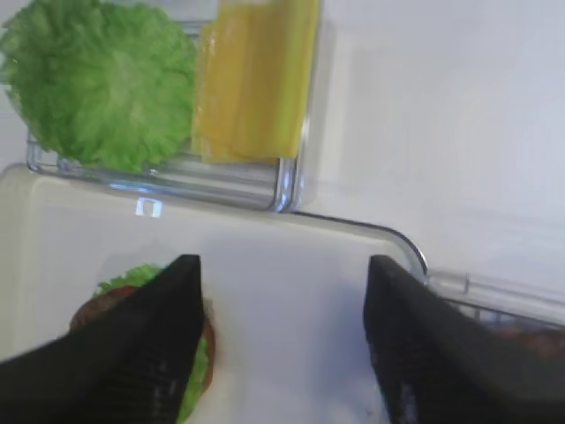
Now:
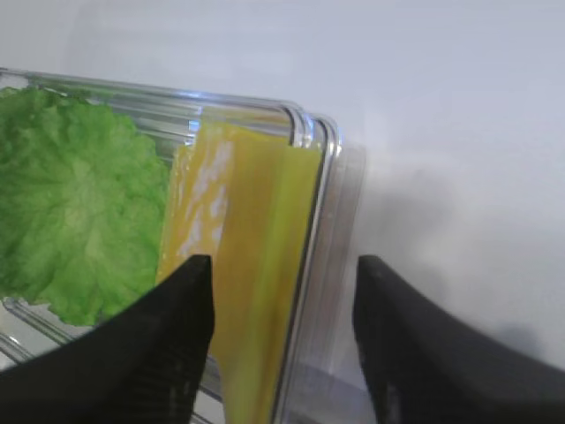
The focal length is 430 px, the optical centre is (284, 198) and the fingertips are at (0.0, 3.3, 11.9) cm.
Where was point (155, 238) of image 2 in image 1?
[187, 98]
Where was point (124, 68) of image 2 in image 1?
out of view
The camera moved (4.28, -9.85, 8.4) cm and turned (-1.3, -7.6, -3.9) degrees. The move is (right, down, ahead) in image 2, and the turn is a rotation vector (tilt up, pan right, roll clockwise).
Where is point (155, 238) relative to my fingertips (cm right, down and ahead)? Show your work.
In image 1: (187, 98)
Lens distortion: small
Without the rotation = (187, 98) rotated by (1.3, 7.6, 3.9) degrees = (252, 85)
Disparity in y = 85 - 238 = -153 px
Pixels from centre = 85 - 198 = -113 px
Depth = (focal length * move down - pixels from centre * move ahead) / disparity = (430 * (-9.85) - (-113) * 8.4) / (-153) = (-4235.5 - (-949.2)) / (-153) = -3286.3 / (-153) = 21.5 cm
Right of the camera = (x - centre x) * depth / focal length = (155 - 284) * 21.5 / 430 = -6.5 cm
Down from the camera = (y - centre y) * depth / focal length = (238 - 198) * 21.5 / 430 = 2.0 cm
From the fingertips = (right, down, depth) - fingertips = (-6.5, 2.0, 21.5) - (0.0, 3.3, 11.9) = (-6.5, -1.3, 9.6) cm
Would the fingertips close on that exact spot? no
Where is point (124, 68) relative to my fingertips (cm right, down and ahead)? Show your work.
In image 1: out of view, so can't triangulate
Depth: about 27.4 cm
Right of the camera = (x - centre x) * depth / focal length = (124 - 284) * 27.4 / 430 = -10.2 cm
Down from the camera = (y - centre y) * depth / focal length = (68 - 198) * 27.4 / 430 = -8.3 cm
From the fingertips = (right, down, depth) - fingertips = (-10.2, -8.3, 27.4) - (0.0, 3.3, 11.9) = (-10.2, -11.6, 15.5) cm
Would the fingertips close on that exact spot? no
